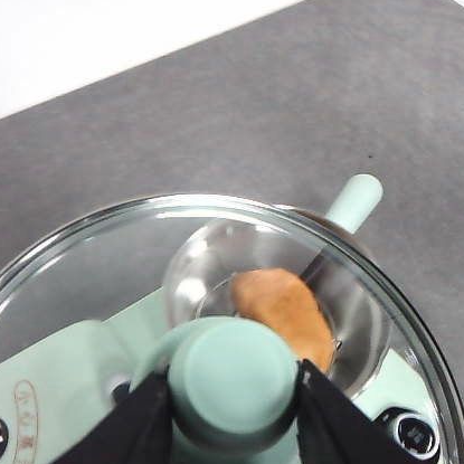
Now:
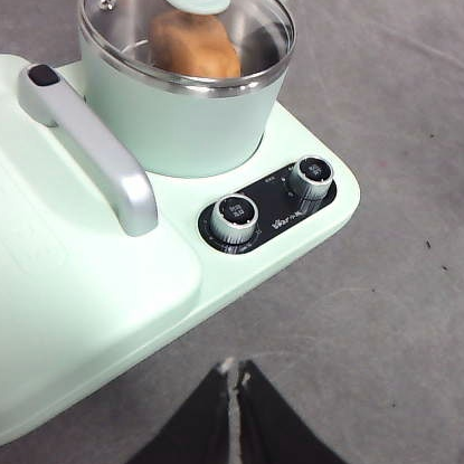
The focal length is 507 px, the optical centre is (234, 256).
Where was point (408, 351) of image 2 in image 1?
out of view
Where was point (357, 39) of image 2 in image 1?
[443, 177]
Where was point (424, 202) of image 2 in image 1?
out of view
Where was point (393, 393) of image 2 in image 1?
out of view
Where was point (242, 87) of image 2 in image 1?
hidden
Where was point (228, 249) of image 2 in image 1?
out of view
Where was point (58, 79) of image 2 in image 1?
hidden
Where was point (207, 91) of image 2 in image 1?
hidden
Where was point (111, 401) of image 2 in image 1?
out of view
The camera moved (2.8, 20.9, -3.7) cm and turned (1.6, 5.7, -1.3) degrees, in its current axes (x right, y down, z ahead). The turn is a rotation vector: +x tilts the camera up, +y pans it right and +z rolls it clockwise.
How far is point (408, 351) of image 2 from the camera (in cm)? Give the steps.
In image 1: out of view, so can't triangulate
Depth by eye ≈ 41.8 cm
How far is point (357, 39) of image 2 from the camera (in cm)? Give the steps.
In image 1: (443, 177)
Lens distortion: small
Corrected for the turn = (443, 177) rotated by (-1.6, -5.7, 1.3) degrees = (387, 198)
Disparity in y = 198 − 39 = 159 px
Pixels from centre = 198 − 256 = -58 px
Depth = (focal length × move down − pixels from centre × move ahead) ÷ disparity = (507 × 20.9 − (-58) × (-3.7)) ÷ 159 = (10596.3 − 214.6) ÷ 159 = 10381.7 ÷ 159 = 65.3 cm
